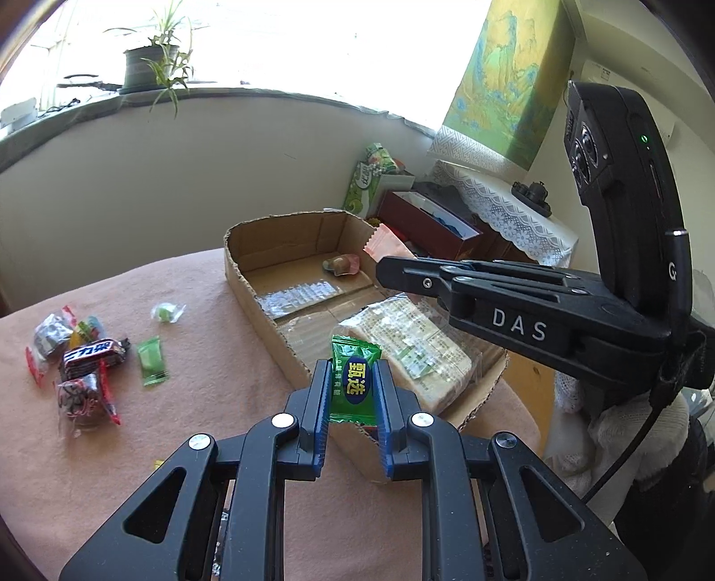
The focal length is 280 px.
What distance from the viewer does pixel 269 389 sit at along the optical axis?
20.8cm

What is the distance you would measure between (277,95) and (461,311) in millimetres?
712

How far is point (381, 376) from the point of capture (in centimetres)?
10.8

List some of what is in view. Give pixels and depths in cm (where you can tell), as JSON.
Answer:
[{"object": "pink sachet", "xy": [386, 241], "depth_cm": 16.9}, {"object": "green sachet", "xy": [151, 362], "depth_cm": 18.3}, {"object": "cardboard box", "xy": [250, 294], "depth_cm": 19.4}, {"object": "dark chocolate bar", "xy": [91, 352]}, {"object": "pink tablecloth", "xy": [201, 357], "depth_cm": 20.8}, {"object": "small clear-wrapped green candy", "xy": [166, 311]}]

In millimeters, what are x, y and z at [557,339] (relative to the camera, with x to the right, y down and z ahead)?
(58, 12, 61)

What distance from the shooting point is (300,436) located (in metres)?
0.076

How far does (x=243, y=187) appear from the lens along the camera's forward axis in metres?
0.669

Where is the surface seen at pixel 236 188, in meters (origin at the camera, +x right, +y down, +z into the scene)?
(-0.313, -0.293, 0.654)

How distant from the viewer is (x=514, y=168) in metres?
1.549

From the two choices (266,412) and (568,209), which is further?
(568,209)

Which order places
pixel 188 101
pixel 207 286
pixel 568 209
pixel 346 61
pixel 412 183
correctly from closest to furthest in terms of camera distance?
pixel 207 286 → pixel 188 101 → pixel 412 183 → pixel 346 61 → pixel 568 209

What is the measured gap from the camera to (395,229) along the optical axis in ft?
2.892

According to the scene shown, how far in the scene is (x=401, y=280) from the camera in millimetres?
146

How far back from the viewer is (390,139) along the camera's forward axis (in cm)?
86.0

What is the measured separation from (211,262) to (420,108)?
101.3 cm

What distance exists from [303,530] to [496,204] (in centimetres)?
115.1

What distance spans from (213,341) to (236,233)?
0.108 meters

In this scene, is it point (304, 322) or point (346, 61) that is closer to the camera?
point (304, 322)
